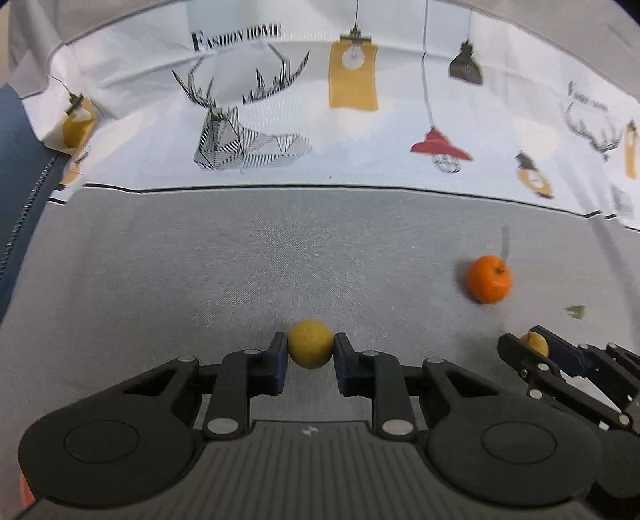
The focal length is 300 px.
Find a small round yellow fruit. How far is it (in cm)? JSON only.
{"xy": [310, 349], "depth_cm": 13.0}
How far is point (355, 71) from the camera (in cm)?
31.3
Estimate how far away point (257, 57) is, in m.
0.29
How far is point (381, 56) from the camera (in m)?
0.30
